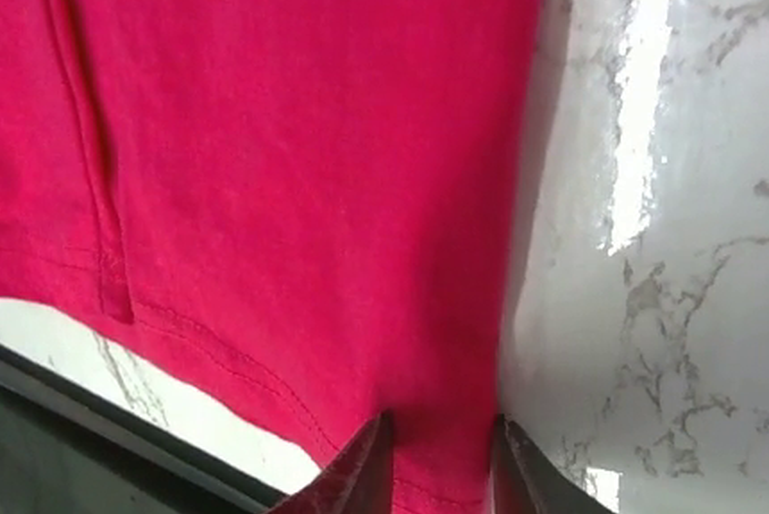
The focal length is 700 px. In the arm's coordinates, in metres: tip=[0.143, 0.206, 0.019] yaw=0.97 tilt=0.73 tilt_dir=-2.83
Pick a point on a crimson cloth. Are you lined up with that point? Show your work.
Crimson cloth: pixel (222, 129)
Where the gripper would land if lowered vertically: (444, 432)
Offset right in the picture ≈ -0.060 m
Offset up in the picture ≈ 0.057 m
Picture right, in the arm's axes = (cos(yaw), sin(yaw)) = (cos(0.97), sin(0.97)) = (0.565, 0.825)
Picture up, in the arm's axes = (-sin(yaw), cos(yaw)) = (-0.825, 0.565)
Move = offset right * picture right + offset up * picture up = -0.060 * (0.565, 0.825) + 0.057 * (-0.825, 0.565) = (-0.081, -0.017) m
Target = tip + move = (0.143, 0.206) + (-0.081, -0.017) = (0.062, 0.189) m
Length of the move = sqrt((-0.081)^2 + (-0.017)^2) = 0.083 m
Lined up (within 0.02 m)? 0.083 >= 0.02, so no
